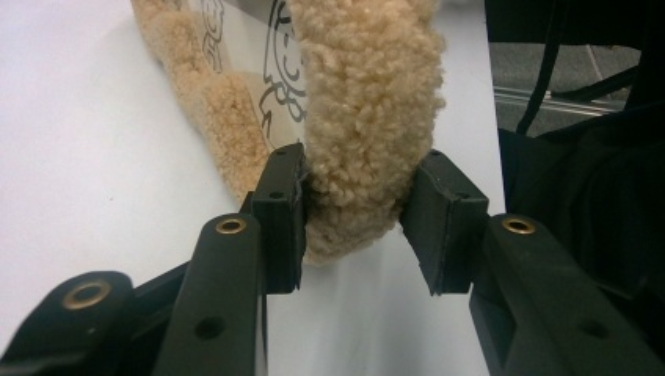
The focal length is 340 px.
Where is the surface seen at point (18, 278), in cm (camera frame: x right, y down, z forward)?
(-14.1, 4.0, 15.1)

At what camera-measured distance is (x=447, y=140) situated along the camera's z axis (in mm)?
200

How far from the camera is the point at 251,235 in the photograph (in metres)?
0.07

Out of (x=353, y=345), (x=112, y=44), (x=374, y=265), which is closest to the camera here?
(x=353, y=345)

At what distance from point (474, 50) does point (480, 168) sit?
124 millimetres

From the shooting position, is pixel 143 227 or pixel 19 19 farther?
pixel 19 19

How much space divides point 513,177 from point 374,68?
0.841 feet

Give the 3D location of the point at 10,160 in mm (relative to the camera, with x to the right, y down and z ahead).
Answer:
(-190, -16, 200)

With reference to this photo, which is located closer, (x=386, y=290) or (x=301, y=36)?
(x=301, y=36)

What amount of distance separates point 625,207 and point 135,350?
27.2 centimetres

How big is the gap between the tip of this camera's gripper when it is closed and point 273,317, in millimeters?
70

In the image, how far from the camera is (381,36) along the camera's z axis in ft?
0.27

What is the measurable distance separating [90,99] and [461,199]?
26.5cm

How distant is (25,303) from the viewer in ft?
0.47

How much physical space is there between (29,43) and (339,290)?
350mm

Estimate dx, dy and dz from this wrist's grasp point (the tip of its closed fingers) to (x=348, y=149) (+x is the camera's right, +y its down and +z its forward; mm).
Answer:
(0, -6, -17)

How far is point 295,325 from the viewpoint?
0.14 meters

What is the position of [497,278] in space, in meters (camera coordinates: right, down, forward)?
(0.033, 0.018, 0.068)

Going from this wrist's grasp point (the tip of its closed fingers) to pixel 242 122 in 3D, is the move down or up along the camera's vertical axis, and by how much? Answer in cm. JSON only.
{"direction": "up", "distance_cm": 2.6}

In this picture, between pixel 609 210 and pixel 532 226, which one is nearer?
pixel 532 226

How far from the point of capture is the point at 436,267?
85 mm

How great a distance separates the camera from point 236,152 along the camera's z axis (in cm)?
16.0

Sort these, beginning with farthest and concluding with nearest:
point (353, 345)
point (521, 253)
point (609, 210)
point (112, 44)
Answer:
1. point (112, 44)
2. point (609, 210)
3. point (353, 345)
4. point (521, 253)

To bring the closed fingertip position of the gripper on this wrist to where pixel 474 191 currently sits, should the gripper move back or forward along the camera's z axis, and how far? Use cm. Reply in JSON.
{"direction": "back", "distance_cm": 2.6}

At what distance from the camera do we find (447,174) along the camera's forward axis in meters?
0.09

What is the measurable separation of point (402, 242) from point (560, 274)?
0.320 ft

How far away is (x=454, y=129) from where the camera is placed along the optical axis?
0.21 metres
